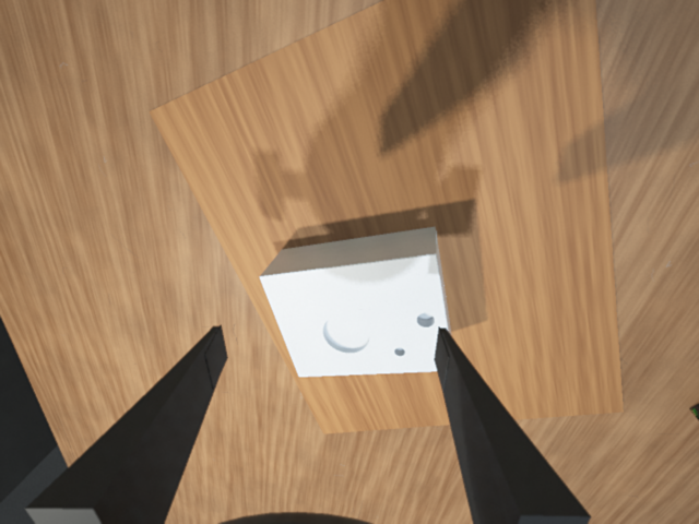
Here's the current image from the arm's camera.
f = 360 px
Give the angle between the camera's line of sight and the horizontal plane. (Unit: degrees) 60°.
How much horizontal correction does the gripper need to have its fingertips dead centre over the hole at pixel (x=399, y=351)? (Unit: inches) 2.6 inches.
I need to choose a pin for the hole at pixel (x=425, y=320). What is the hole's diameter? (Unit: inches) 0.4 inches.
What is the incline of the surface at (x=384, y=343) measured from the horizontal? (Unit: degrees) 0°.
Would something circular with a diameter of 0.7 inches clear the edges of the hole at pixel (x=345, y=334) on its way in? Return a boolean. True
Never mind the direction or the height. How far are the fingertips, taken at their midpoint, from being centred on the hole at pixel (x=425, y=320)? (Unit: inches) 2.1 inches.
